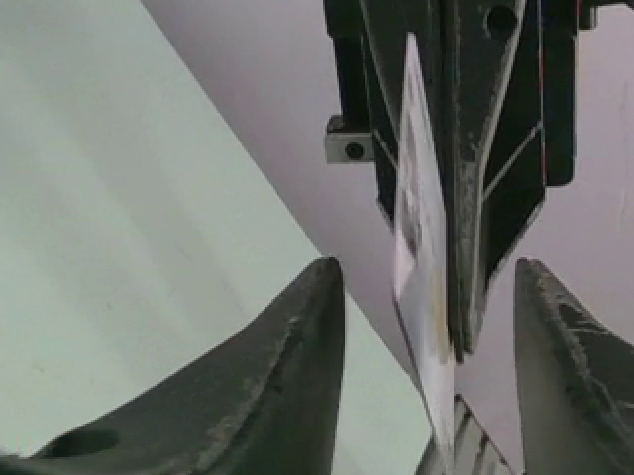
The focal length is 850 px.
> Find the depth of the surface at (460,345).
The camera sees the surface at (460,345) at a depth of 192 millimeters.
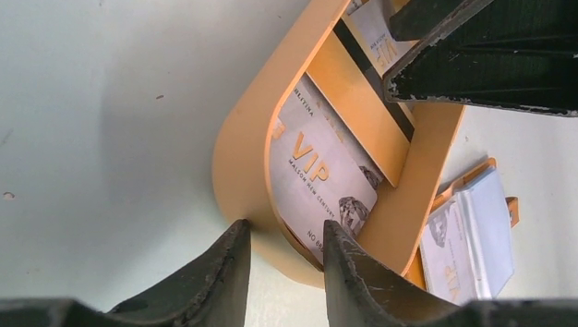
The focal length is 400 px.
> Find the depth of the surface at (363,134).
The camera sees the surface at (363,134) at a depth of 206 millimeters.
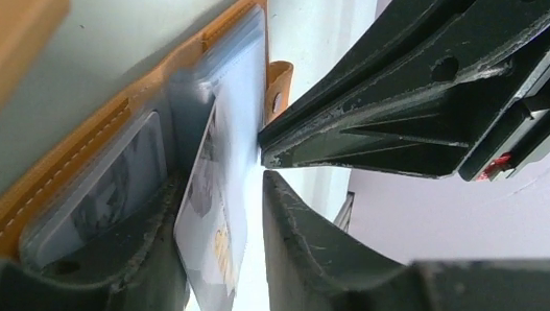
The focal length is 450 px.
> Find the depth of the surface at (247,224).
The camera sees the surface at (247,224) at a depth of 208 millimeters.
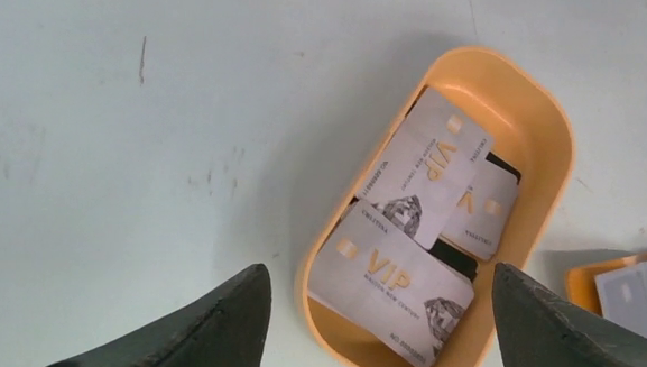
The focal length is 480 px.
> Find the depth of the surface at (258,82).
The camera sees the surface at (258,82) at a depth of 283 millimeters.
